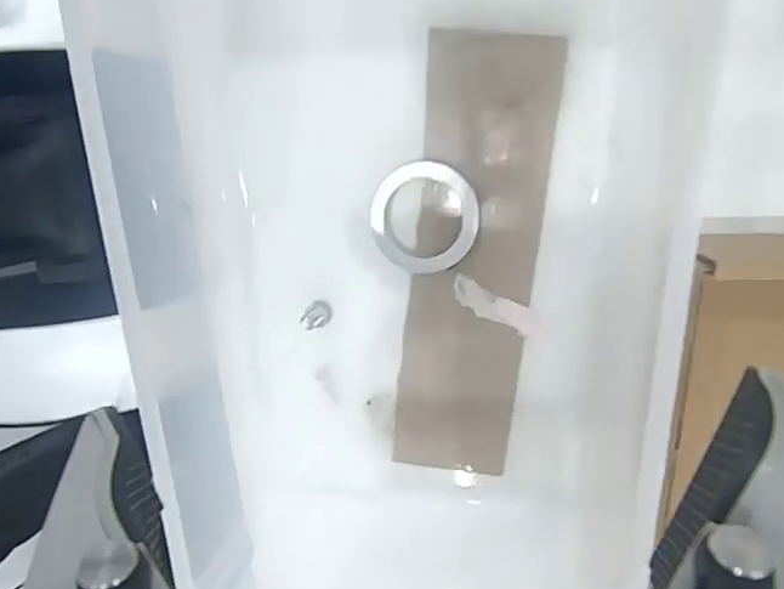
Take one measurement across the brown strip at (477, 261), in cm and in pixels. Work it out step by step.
True span ≈ 21.2 cm
Opposite edges: (459, 468), (498, 32)
Span in the image = √((498 − 459)² + (468 − 32)²) = 438 px
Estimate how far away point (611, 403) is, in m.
0.304
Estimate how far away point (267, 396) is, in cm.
31.9
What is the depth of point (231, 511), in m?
0.350
